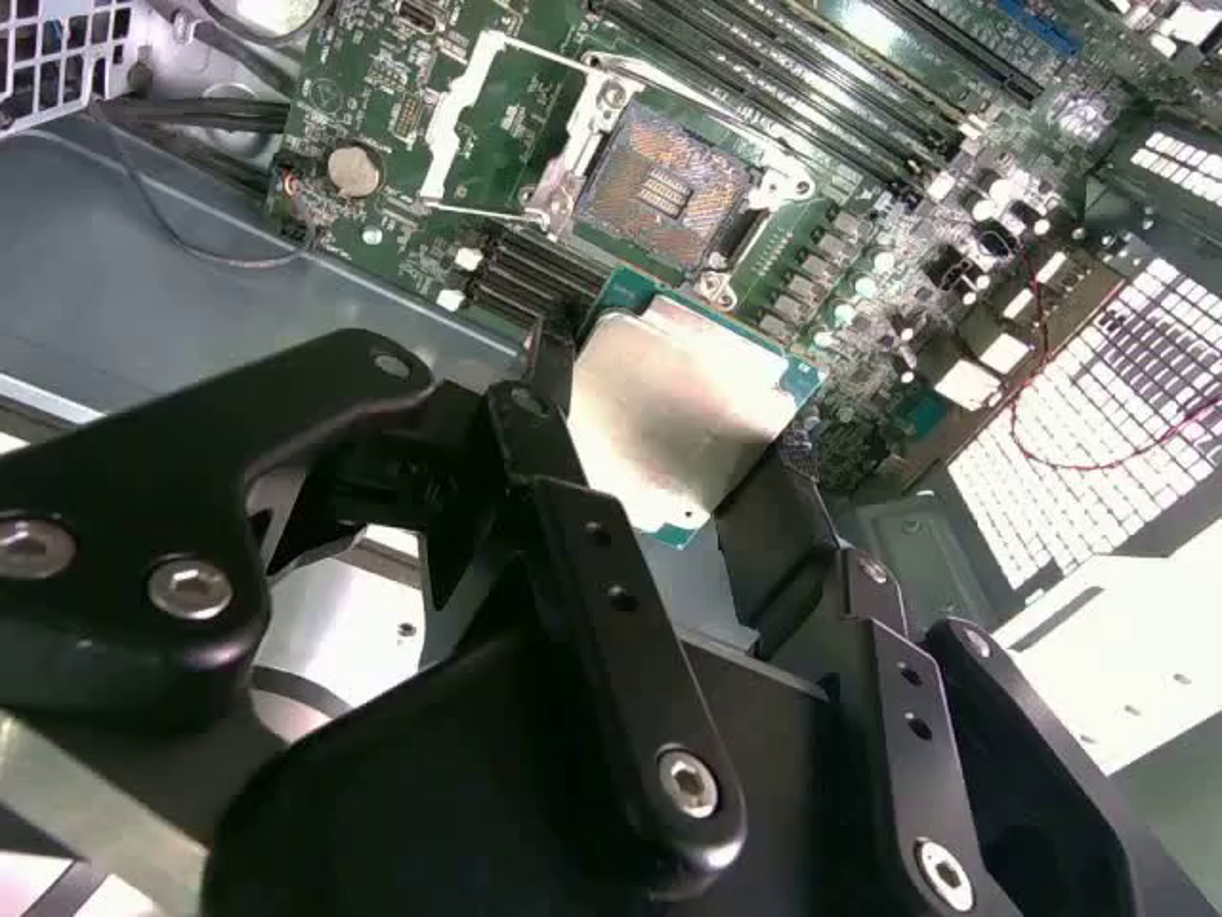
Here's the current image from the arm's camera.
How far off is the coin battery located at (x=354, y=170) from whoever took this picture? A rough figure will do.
0.30 m

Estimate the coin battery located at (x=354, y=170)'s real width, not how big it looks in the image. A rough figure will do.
0.02 m

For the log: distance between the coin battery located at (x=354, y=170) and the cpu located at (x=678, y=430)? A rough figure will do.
0.21 m

